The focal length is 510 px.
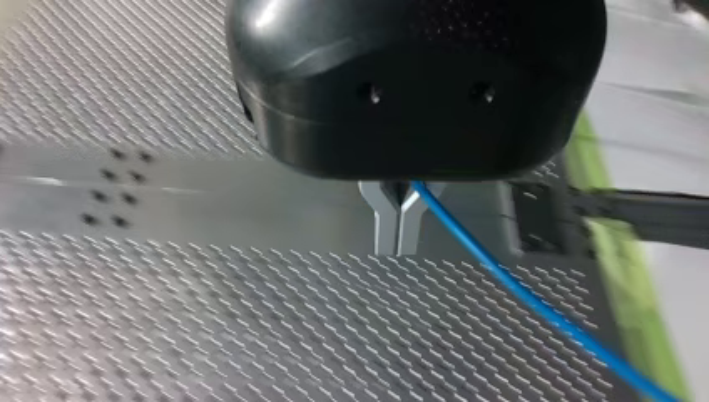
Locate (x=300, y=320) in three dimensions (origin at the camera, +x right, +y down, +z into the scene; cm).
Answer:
(-5.6, 9.7, 47.5)

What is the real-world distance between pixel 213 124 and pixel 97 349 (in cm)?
28.7

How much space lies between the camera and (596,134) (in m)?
0.676

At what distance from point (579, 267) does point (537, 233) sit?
55 millimetres

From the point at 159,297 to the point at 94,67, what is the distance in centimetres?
35.2

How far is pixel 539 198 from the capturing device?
0.594 m

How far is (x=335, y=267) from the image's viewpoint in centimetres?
51.1

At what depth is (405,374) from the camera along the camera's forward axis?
1.497 feet

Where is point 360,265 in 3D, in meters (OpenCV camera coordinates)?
(0.000, 0.050, 0.517)

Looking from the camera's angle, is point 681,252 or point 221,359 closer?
point 221,359

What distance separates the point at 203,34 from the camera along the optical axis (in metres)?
0.712

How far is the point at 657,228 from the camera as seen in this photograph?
1.971 ft

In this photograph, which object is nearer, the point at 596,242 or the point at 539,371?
the point at 539,371

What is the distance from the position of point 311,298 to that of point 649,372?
332 mm

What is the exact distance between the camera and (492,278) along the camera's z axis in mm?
526

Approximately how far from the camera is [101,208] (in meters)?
0.521
